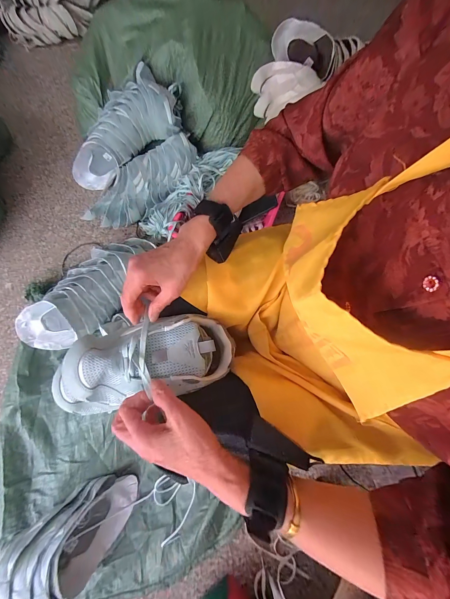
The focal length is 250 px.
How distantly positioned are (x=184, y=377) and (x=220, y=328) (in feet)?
0.316

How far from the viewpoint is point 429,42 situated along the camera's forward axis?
186 mm

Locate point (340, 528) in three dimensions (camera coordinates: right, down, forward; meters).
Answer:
(0.097, 0.200, 0.253)

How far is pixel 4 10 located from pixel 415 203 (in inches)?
55.52

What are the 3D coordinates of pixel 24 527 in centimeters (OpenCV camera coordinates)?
(-51.9, 57.4, 62.4)

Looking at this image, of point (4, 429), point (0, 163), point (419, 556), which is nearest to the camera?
point (419, 556)

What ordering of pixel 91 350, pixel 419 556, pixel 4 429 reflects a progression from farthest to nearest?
1. pixel 4 429
2. pixel 91 350
3. pixel 419 556

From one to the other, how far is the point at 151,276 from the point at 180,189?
600 mm

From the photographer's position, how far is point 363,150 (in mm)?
246

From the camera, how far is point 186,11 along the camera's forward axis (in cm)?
53.4

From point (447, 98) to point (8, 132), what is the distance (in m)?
1.250

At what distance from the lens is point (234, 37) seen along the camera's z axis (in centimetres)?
64.4

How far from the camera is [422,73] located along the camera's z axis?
188mm

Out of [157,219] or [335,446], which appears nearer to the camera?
[335,446]

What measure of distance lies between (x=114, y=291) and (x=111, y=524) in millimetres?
607

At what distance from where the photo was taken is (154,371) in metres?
0.343

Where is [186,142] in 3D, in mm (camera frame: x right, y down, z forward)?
(-138, -525, 763)

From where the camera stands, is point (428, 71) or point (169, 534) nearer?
point (428, 71)

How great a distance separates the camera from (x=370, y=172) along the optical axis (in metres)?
0.252

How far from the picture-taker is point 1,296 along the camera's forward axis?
2.458 ft

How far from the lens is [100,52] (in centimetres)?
63.9

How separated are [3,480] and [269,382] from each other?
0.775m

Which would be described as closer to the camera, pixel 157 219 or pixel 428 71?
pixel 428 71
